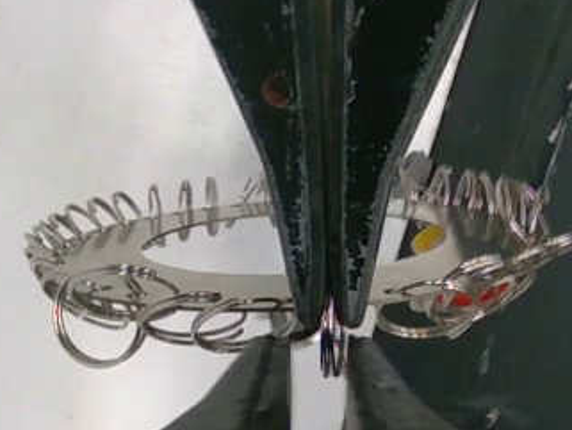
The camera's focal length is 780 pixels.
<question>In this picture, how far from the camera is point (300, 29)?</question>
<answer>10.3 cm</answer>
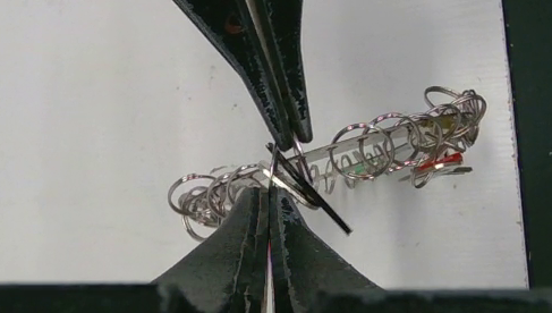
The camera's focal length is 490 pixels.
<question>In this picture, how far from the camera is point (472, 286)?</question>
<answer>33.0 cm</answer>
